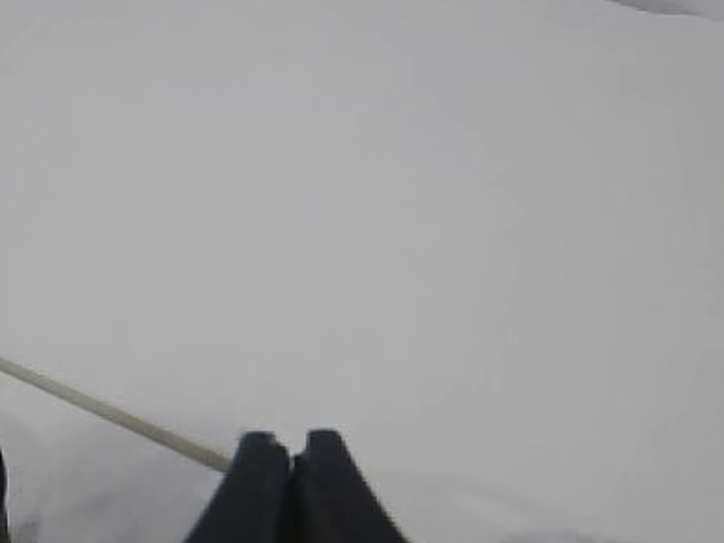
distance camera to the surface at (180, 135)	59cm
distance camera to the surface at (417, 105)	65cm
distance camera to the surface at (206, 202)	55cm
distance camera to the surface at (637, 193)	61cm
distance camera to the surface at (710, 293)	55cm
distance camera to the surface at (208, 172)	57cm
